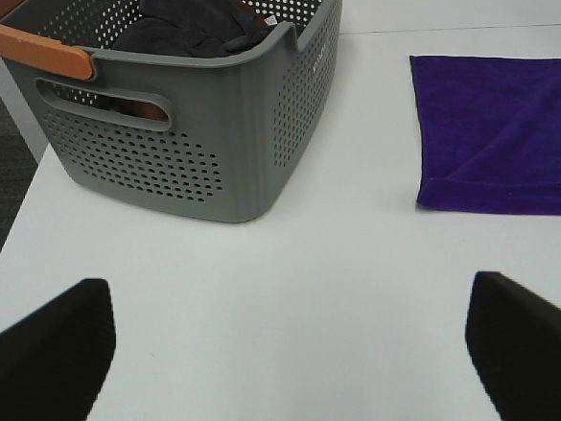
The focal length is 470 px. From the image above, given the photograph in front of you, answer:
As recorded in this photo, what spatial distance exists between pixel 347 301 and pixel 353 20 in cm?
48.3

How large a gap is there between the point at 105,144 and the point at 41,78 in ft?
0.242

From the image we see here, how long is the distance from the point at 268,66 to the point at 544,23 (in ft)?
1.858

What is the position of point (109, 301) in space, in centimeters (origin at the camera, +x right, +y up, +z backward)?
(-4.3, -2.3, -12.2)

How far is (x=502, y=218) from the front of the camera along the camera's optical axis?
1.517ft

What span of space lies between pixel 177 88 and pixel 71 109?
108 mm

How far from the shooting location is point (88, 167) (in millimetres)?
449

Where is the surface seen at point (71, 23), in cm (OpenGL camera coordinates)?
(-21.4, 19.2, -48.4)

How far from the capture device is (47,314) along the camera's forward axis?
9.8 centimetres

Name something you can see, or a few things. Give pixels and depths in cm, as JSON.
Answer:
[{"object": "orange handle", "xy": [36, 47], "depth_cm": 32.9}]

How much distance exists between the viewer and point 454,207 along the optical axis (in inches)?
18.39

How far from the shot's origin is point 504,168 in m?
0.502

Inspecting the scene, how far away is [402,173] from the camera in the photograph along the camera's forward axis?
0.504 meters

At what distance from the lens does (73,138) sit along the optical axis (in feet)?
1.370

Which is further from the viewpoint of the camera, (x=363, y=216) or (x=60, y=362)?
(x=363, y=216)

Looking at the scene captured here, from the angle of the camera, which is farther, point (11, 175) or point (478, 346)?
point (11, 175)

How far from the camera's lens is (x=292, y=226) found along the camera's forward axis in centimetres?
46.1

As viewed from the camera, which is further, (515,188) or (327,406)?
(515,188)
